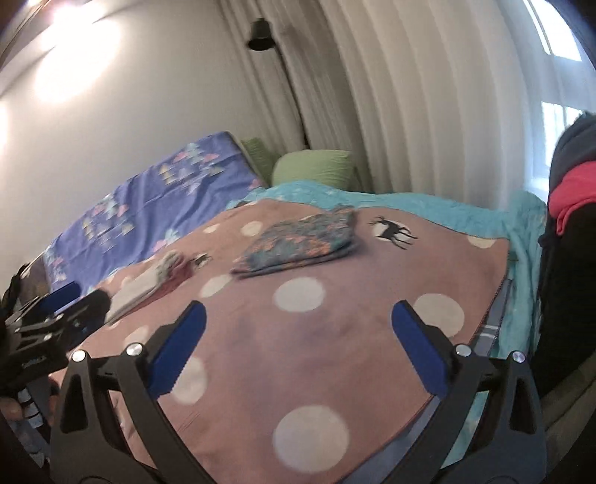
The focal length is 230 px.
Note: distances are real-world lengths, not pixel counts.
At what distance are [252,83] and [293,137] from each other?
0.513 metres

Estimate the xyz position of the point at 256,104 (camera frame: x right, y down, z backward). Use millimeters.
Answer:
(-298, -915, -1386)

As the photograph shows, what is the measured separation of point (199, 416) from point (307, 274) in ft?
0.809

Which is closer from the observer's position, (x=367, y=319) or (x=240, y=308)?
(x=367, y=319)

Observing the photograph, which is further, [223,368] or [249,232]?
[249,232]

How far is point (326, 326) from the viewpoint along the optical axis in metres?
0.253

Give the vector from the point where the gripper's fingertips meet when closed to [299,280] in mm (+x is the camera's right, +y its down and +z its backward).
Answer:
(-1, 27, -200)

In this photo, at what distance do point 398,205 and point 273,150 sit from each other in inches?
46.28

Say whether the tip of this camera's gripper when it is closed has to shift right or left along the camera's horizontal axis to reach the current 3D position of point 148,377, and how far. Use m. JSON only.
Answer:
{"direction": "left", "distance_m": 0.054}

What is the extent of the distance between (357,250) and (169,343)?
32.7 centimetres

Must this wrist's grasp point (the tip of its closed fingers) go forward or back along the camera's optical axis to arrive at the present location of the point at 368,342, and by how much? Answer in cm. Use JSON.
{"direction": "forward", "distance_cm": 9.2}

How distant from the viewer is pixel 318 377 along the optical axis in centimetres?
20.0

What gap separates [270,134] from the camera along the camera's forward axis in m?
1.440

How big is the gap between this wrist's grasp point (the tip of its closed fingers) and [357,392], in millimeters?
132

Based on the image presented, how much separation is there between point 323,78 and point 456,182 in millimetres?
688

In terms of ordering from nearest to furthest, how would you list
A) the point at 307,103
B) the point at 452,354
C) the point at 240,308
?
the point at 452,354 → the point at 240,308 → the point at 307,103

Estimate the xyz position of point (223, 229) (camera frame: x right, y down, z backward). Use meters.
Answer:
(-0.261, -0.024, -0.768)

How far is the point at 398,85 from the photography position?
2.165 feet

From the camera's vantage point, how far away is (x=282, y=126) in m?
1.253

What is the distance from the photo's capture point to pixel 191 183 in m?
1.126

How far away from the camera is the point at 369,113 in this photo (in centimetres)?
82.5

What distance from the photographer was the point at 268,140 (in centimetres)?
148.4

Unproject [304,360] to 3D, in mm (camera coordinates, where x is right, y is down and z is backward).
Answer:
(5, 132, -221)

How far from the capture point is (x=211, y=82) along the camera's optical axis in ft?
4.117

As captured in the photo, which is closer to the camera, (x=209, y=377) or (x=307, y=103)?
(x=209, y=377)

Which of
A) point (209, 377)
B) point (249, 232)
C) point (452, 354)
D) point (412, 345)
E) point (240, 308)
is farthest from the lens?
point (249, 232)

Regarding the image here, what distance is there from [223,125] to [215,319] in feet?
4.761
